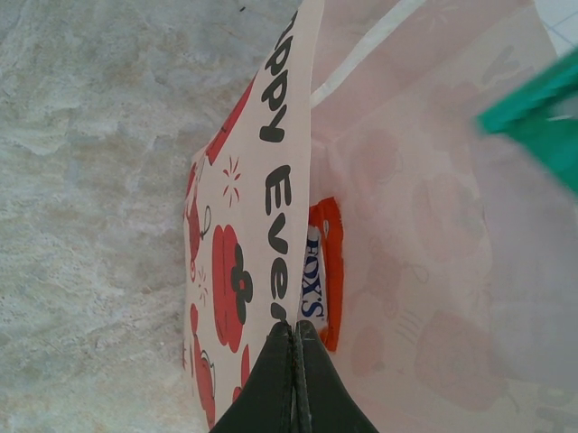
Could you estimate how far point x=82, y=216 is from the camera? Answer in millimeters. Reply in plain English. The range from the camera to point x=82, y=216 is 302 mm.
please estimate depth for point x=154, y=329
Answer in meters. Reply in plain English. From where the picture was taken, point x=154, y=329 is about 0.310 m away.
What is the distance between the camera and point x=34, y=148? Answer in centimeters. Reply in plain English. Point x=34, y=148 is at a depth of 29.6 cm.
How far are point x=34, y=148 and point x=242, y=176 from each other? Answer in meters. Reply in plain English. Straight-line distance, point x=34, y=148 to point x=242, y=176: 0.260 m.
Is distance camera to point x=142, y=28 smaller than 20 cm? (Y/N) N
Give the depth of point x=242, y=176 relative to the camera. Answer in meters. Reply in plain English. The camera is separated from point x=242, y=176 by 0.132 m.
